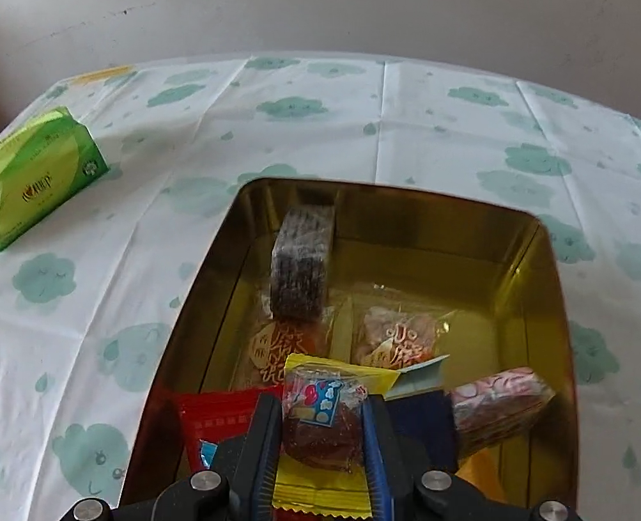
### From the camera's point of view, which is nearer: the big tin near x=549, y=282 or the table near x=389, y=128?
The big tin.

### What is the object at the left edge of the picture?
It is a green soft package that appears to be a pack of tissues.

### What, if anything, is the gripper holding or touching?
The gripper has a small, clear-wrapped, reddish-brown snack between its jaws.

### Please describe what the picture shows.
The picture shows a gripper reaching into a gold-coloured tray of individually wrapped snacks, set on a white cloth with a green cloud pattern, with a green package off to the left.

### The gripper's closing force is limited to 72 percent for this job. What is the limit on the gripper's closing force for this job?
The closing force is limited to 72 percent.

